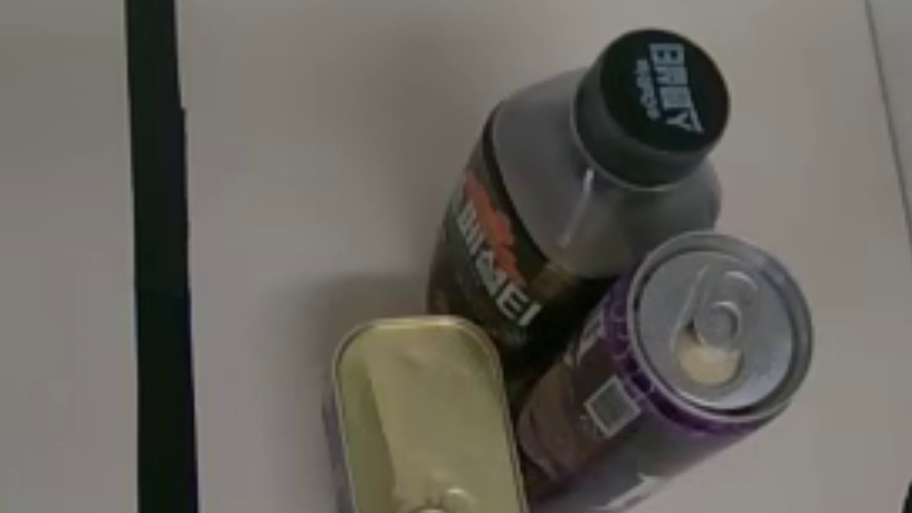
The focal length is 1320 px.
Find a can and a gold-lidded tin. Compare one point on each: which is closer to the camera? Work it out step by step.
Can: at (689, 357), depth ≈ 35.2 cm
Gold-lidded tin: at (420, 430), depth ≈ 43.1 cm
Comparison: 35.2 < 43.1
Closer: can
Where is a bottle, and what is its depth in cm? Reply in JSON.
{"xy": [591, 172], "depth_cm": 37.0}
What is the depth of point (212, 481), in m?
0.454
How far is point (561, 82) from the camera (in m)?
0.382
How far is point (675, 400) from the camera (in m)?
0.347
